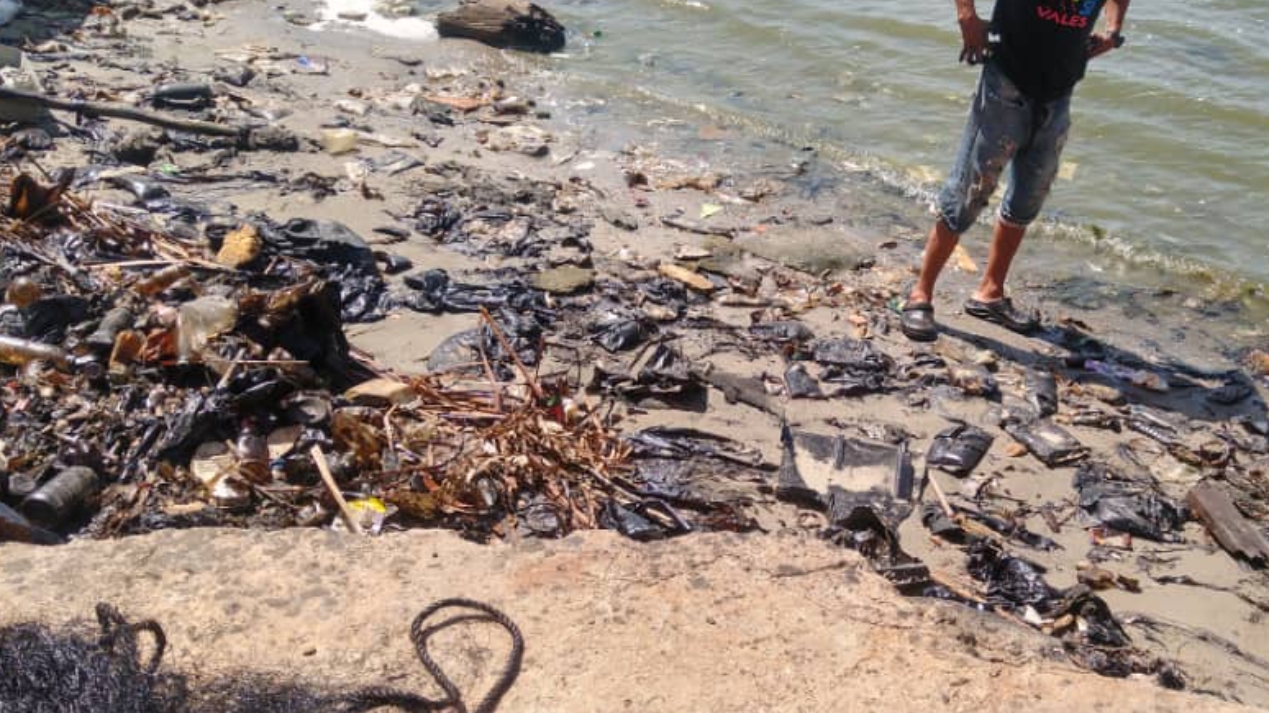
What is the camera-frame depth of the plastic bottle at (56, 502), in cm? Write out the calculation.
Edges: (34, 522), (96, 472)
Actual size parallel to the image plane ≈ 30.8 cm
Size in pixels = √((96 − 34)² + (522 − 472)²) = 80 px
Focal length ≈ 1100 px
Distance from the camera = focal length × actual size / size in pixels = 1100 × 30.8 / 80 = 423.5 cm
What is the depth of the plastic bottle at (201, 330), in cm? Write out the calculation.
Edges: (176, 351), (238, 303)
Actual size parallel to the image plane ≈ 35.5 cm
Size in pixels = √((238 − 176)² + (351 − 303)²) = 78 px
Distance from the camera = focal length × actual size / size in pixels = 1100 × 35.5 / 78 = 500.6 cm
